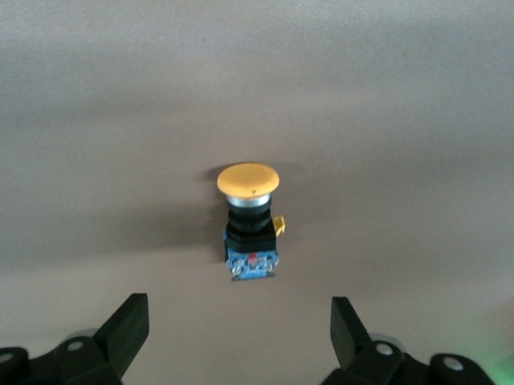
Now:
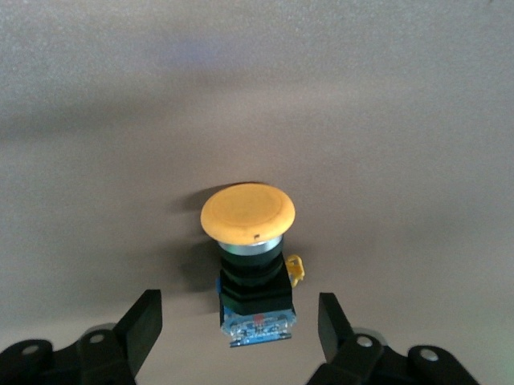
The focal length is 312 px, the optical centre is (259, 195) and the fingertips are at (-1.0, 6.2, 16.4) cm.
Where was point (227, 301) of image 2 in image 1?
[231, 243]
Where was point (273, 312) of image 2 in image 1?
[263, 252]
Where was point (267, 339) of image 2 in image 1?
[257, 276]
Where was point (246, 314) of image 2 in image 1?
[244, 253]
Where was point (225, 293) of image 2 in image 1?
[230, 237]
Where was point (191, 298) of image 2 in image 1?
[203, 249]
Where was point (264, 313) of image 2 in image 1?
[257, 252]
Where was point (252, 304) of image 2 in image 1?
[248, 245]
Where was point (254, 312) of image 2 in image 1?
[249, 251]
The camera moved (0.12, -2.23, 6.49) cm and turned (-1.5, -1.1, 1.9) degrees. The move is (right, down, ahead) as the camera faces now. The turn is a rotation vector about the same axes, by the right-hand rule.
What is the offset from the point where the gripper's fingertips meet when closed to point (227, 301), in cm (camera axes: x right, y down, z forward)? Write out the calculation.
Same point in image 1: (231, 243)
Lens distortion: small
Corrected for the turn = (231, 243) rotated by (1.5, 1.1, -1.9) degrees = (239, 235)
Shift in y = 235 - 301 = -66 px
Pixels from centre = 235 - 195 = 40 px
Depth = (focal length · move down - pixels from centre · move ahead) / shift = (312 · (-2.23) - 40 · 6.49) / (-66) = (-695.76 - 259.6) / (-66) = -955.36 / (-66) = 14.5 cm
Right of the camera = (x - centre x) · depth / focal length = (227 - 259) · 14.5 / 312 = -1.5 cm
Down from the camera = (y - centre y) · depth / focal length = (301 - 195) · 14.5 / 312 = 4.9 cm
From the fingertips = (right, down, depth) - fingertips = (-1.5, 4.9, 14.5) - (-1.0, 6.2, 16.4) = (-0.5, -1.3, -1.9) cm
Would the fingertips close on that exact spot? maybe
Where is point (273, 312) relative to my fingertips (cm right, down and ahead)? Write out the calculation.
Same point in image 1: (263, 252)
Lens distortion: small
Corrected for the turn = (263, 252) rotated by (1.5, 1.1, -1.9) degrees = (271, 243)
Shift in y = 243 - 312 = -69 px
Pixels from centre = 243 - 195 = 48 px
Depth = (focal length · move down - pixels from centre · move ahead) / shift = (312 · (-2.23) - 48 · 6.49) / (-69) = (-695.76 - 311.52) / (-69) = -1007.28 / (-69) = 14.6 cm
Right of the camera = (x - centre x) · depth / focal length = (273 - 259) · 14.6 / 312 = 0.7 cm
Down from the camera = (y - centre y) · depth / focal length = (312 - 195) · 14.6 / 312 = 5.5 cm
From the fingertips = (right, down, depth) - fingertips = (0.7, 5.5, 14.6) - (-1.0, 6.2, 16.4) = (1.7, -0.7, -1.8) cm
Would the fingertips close on that exact spot? yes
